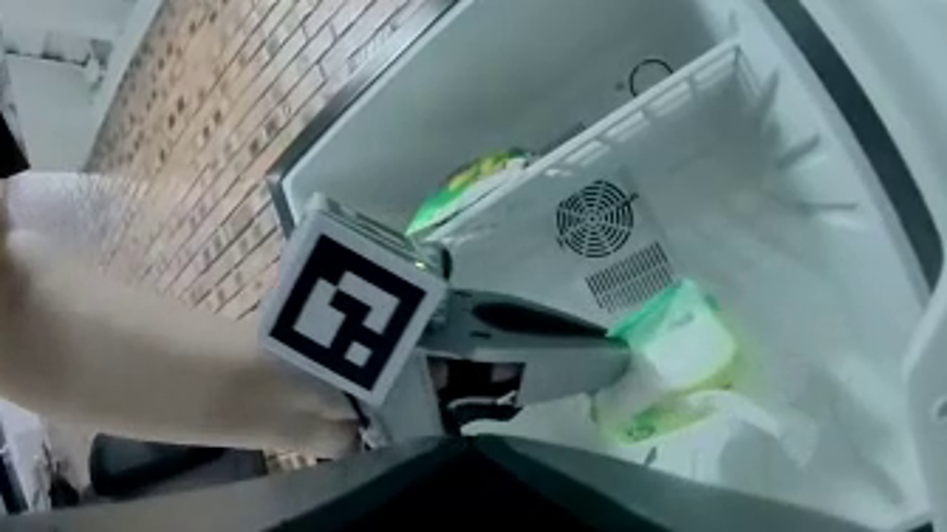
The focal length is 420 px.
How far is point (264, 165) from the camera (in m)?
0.926
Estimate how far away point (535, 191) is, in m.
0.339
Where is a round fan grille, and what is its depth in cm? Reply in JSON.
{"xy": [592, 219], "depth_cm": 42.9}
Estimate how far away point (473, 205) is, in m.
0.321
